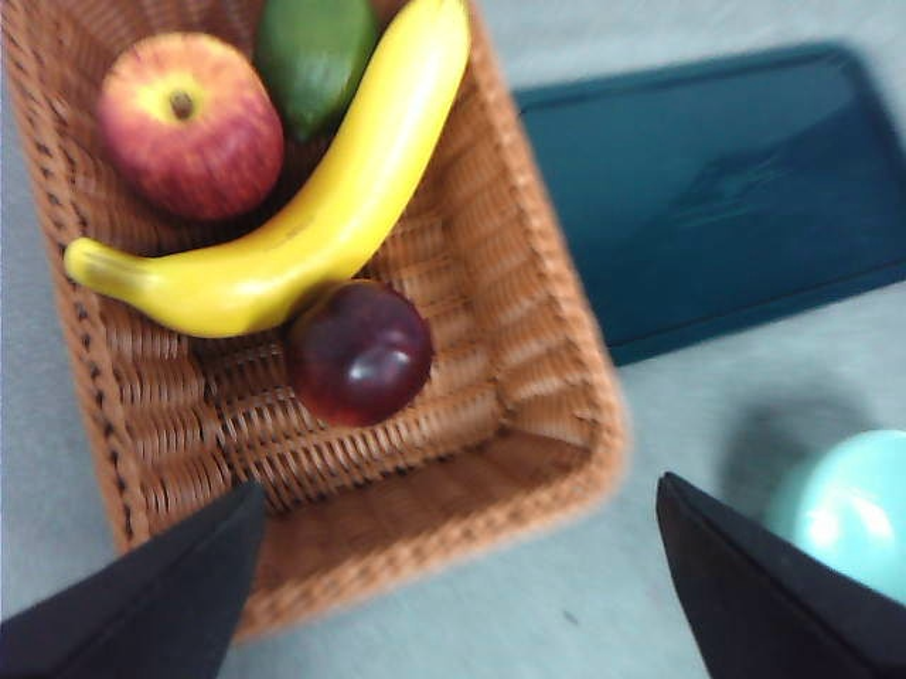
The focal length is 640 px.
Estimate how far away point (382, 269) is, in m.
0.320
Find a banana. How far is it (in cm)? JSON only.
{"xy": [313, 212], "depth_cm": 27.6}
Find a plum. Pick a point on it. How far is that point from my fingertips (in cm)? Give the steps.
Where the fingertips would meet: pixel (468, 494), depth ≈ 12.3 cm
Plum: pixel (361, 352), depth ≈ 24.4 cm
Forward = object depth - fingertip depth = 24.4 - 12.3 = 12.1 cm
Right of the fingertips ≈ -4.0 cm
Down from the fingertips ≈ -2.5 cm
Straight-line distance = sqrt(forward^2 + right^2 + down^2) = sqrt(12.1^2 + (-4.0)^2 + (-2.5)^2) = 13.0 cm
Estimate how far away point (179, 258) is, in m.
0.251
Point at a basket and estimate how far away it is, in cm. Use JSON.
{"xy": [566, 426], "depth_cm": 27.8}
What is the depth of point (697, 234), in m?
0.370
